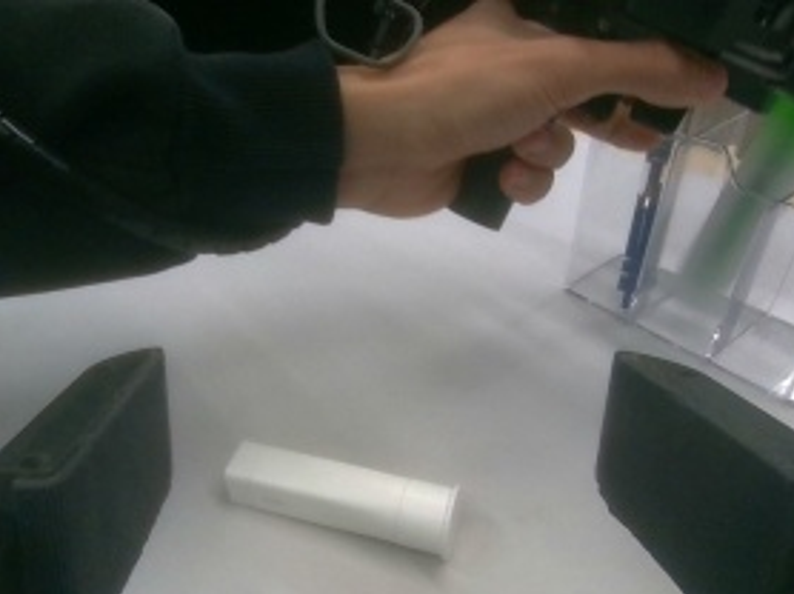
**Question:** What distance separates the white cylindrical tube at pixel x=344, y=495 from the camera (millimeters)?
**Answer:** Looks like 225 millimeters.

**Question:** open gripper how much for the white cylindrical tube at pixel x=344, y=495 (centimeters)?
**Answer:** 2.3 centimeters wide.

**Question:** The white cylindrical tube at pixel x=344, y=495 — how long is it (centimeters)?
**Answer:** I'd say 8.8 centimeters.

